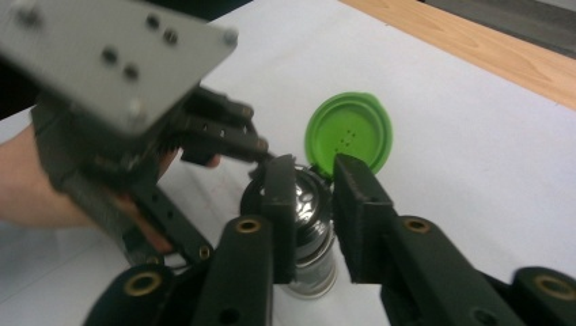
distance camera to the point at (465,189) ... 22 centimetres
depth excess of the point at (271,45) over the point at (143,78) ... 28 centimetres
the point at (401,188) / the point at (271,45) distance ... 24 centimetres
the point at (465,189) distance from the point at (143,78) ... 23 centimetres
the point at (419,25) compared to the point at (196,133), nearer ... The point at (196,133)
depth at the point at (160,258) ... 12 centimetres
